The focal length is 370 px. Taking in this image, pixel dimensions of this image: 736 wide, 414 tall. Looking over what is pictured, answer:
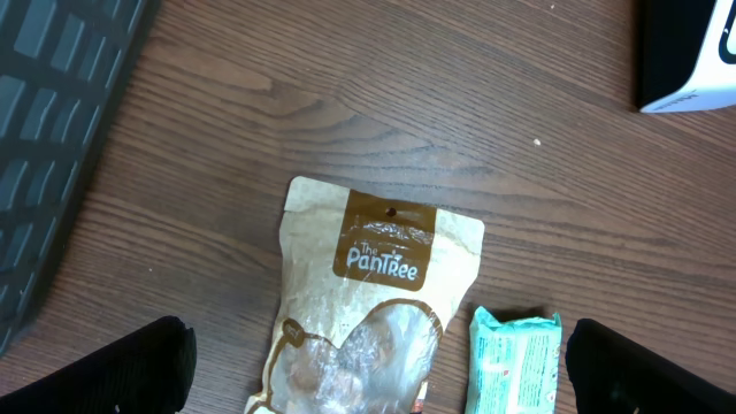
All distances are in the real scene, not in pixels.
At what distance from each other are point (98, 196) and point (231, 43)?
0.149m

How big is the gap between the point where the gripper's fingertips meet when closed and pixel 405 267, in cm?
18.1

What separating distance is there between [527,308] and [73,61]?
355 mm

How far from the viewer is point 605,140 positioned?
1.047 ft

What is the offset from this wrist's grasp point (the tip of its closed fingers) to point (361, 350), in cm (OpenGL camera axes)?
(-0.5, -6.9, -17.5)

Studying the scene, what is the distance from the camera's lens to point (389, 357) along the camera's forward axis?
0.278 m

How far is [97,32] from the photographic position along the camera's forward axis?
7.93 inches

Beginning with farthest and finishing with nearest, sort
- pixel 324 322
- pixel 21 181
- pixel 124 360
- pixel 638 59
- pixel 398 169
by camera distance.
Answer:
1. pixel 638 59
2. pixel 398 169
3. pixel 324 322
4. pixel 21 181
5. pixel 124 360

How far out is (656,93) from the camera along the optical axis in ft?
0.961

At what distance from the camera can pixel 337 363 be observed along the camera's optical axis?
26.8 centimetres

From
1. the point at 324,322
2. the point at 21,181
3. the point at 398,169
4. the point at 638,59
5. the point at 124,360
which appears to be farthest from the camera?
the point at 638,59

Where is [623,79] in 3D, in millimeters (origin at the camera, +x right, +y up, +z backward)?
(218, 110, -318)

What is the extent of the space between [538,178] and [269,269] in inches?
9.16

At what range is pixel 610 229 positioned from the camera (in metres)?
0.325

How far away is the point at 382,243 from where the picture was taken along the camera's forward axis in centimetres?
27.1

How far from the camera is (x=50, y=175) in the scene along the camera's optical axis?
0.207 m

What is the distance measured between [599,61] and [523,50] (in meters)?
0.070

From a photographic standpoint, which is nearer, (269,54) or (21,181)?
(21,181)

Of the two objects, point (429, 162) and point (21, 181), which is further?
point (429, 162)

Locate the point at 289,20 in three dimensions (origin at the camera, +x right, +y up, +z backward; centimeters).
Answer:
(-6.1, 14.1, -28.0)

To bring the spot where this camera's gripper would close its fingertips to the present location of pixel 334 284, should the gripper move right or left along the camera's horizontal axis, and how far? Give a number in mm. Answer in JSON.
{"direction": "left", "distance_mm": 24}

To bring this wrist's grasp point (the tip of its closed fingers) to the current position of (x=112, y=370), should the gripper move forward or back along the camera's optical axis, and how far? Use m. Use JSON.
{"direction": "back", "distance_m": 0.027}

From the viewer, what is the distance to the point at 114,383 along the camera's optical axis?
0.068 metres

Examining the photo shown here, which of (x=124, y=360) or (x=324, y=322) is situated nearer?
(x=124, y=360)

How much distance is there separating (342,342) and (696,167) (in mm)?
347

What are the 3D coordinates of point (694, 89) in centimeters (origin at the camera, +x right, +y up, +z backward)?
(23.2, 8.5, -26.5)

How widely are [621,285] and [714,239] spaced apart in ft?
0.332
